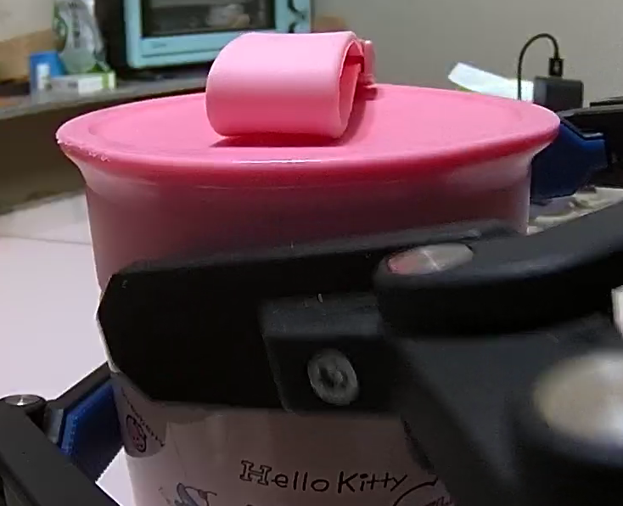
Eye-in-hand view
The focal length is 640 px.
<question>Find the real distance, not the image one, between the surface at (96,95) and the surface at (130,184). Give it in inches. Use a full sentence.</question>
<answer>Measured in 3D, the distance from the surface at (96,95) to the surface at (130,184) is 40.0 in.</answer>
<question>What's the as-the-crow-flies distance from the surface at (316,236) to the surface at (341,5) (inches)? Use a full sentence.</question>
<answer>The actual distance between the surface at (316,236) and the surface at (341,5) is close to 52.1 in.</answer>
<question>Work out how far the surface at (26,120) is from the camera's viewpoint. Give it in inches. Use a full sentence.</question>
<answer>The surface at (26,120) lies at roughly 46.8 in from the camera.</answer>
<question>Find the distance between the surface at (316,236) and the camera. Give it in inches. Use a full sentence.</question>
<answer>The surface at (316,236) lies at roughly 3.3 in from the camera.</answer>
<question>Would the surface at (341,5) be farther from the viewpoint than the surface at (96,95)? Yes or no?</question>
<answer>yes</answer>
